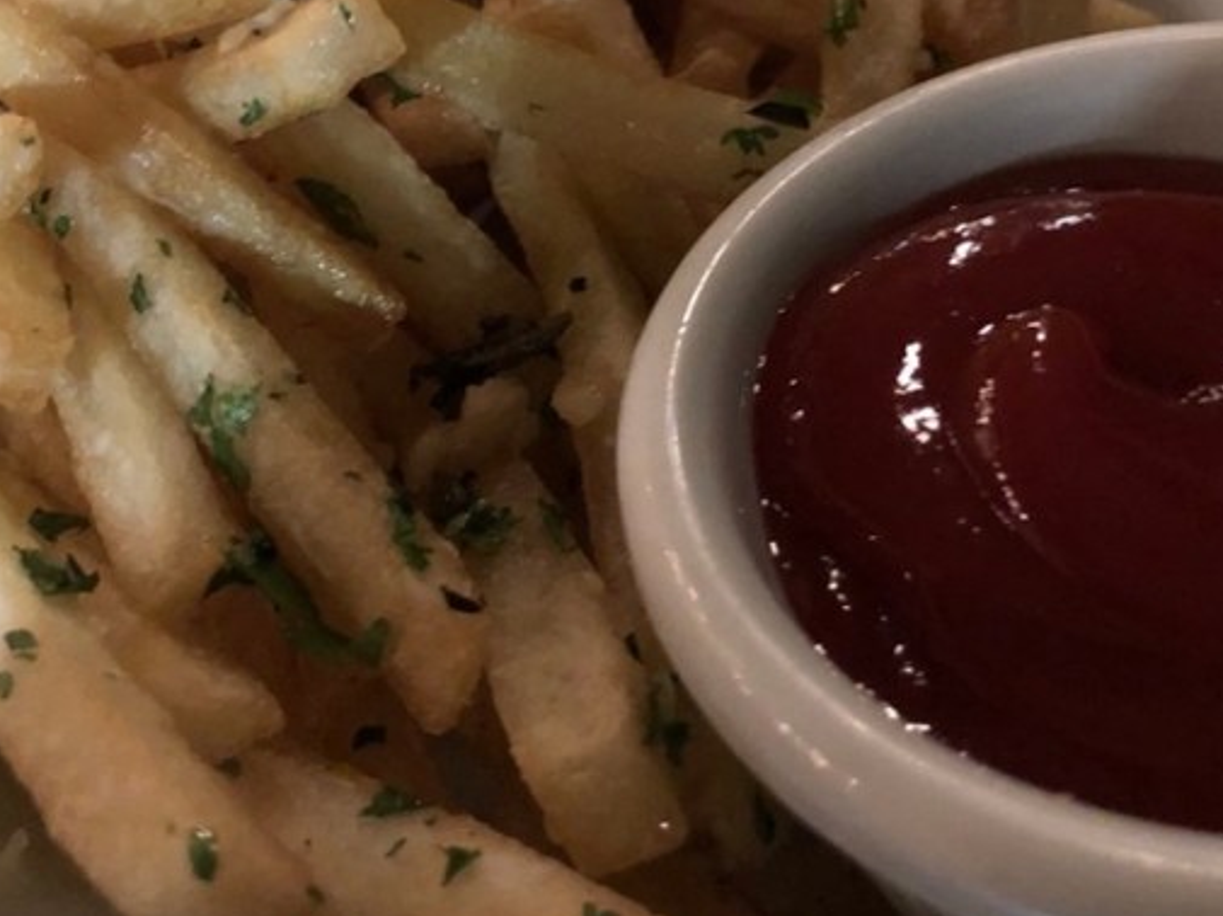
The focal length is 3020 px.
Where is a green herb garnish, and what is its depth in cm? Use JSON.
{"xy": [226, 425], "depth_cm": 26.5}
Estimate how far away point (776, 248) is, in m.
0.27
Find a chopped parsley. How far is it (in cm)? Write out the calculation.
Location: (296, 604)
Edge pixels: (226, 551), (374, 665)
Size in pixels = sqrt((374 - 226)**2 + (665 - 551)**2) = 187 px
Real size ~ 1.6 cm
Depth = focal length * real size / size in pixels = 3020 * 1.6 / 187 = 25.8 cm
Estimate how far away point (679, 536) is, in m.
0.25
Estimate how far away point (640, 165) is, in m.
0.28
